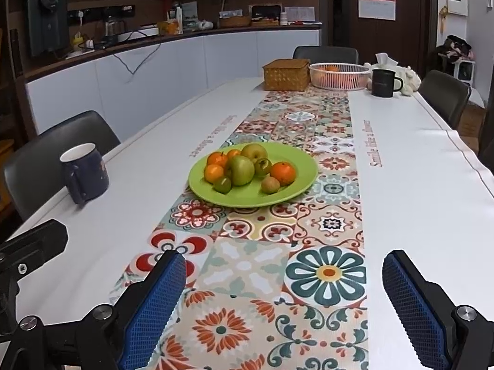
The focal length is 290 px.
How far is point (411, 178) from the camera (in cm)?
49.4
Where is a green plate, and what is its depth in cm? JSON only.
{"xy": [247, 196], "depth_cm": 44.7}
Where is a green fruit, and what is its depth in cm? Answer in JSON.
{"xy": [242, 167], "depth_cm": 45.5}
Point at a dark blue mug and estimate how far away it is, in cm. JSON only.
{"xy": [82, 167], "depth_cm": 42.1}
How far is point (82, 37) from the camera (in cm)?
123.6
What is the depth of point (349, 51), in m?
1.466
